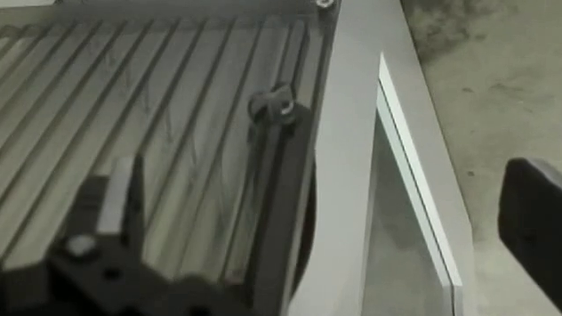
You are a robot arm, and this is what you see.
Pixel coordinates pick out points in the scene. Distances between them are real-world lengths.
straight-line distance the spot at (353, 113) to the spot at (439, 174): 0.7 meters
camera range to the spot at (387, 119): 1.1 meters
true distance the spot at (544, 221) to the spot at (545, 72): 1.4 meters
